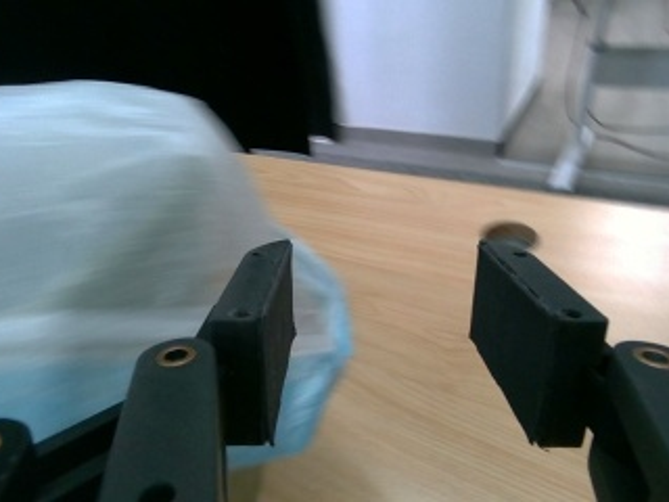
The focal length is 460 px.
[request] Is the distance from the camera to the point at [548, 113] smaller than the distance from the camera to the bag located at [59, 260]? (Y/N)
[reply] N
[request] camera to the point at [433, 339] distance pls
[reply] About 32.7 centimetres
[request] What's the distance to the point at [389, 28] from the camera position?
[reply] About 168.0 centimetres
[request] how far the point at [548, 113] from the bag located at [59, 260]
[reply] About 223.0 centimetres
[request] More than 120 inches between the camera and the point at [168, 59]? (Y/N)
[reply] N
